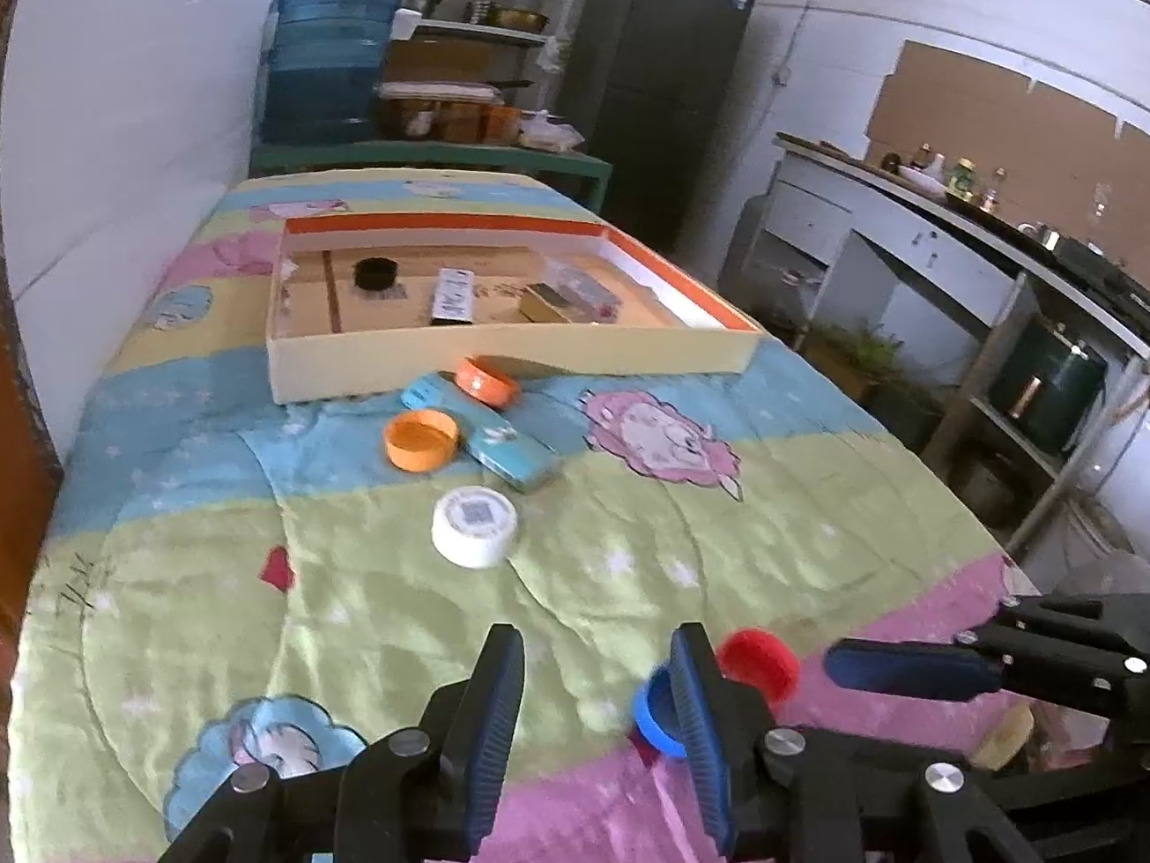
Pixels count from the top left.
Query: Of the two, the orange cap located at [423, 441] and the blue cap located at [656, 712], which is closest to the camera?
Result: The blue cap, it seems.
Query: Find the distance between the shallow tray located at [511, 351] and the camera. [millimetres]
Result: Roughly 266 mm.
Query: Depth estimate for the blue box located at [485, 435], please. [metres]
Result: The depth is 0.226 m.
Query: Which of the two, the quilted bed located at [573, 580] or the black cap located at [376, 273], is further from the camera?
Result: The black cap is farther.
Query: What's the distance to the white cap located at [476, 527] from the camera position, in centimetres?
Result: 18.5 cm, roughly.
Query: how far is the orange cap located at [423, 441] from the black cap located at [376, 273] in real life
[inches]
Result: roughly 6.8 in
